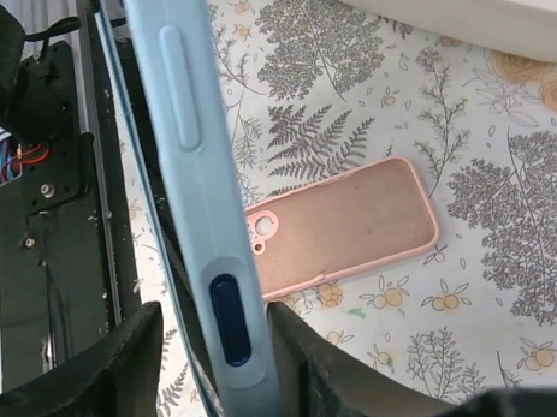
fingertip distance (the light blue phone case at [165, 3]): 99 mm
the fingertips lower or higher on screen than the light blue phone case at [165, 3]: lower
